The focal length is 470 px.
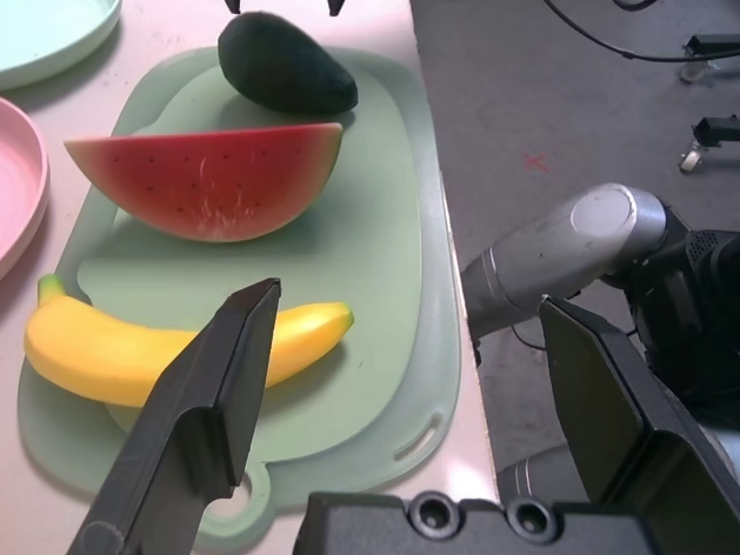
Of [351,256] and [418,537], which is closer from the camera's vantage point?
[418,537]

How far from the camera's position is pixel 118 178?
0.692 ft

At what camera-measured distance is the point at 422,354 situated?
216 millimetres

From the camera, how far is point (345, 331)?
0.660 ft

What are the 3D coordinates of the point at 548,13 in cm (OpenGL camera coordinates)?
(65.8, 97.3, -170.0)

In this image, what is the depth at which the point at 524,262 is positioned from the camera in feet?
1.670

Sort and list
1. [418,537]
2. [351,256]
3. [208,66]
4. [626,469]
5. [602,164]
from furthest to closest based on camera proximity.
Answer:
1. [602,164]
2. [208,66]
3. [351,256]
4. [626,469]
5. [418,537]

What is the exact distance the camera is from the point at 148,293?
23.0 centimetres

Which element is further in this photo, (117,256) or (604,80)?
(604,80)

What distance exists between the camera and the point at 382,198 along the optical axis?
0.874 feet

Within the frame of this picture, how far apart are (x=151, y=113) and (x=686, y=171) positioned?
1.413 meters

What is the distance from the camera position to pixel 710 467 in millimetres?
72

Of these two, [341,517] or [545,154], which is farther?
[545,154]

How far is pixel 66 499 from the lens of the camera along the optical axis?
0.610 feet

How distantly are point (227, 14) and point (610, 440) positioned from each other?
415 mm

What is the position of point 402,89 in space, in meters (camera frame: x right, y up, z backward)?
(0.023, 0.129, -0.320)

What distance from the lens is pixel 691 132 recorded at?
1355 mm

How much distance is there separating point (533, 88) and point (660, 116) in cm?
38.4

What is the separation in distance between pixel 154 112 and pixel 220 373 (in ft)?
0.924

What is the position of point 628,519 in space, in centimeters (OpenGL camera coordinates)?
(3.5, -3.2, -6.1)

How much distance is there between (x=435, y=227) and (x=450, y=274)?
31 mm

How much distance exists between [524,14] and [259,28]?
5.823 ft

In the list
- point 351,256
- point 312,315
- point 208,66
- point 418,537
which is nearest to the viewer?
point 418,537
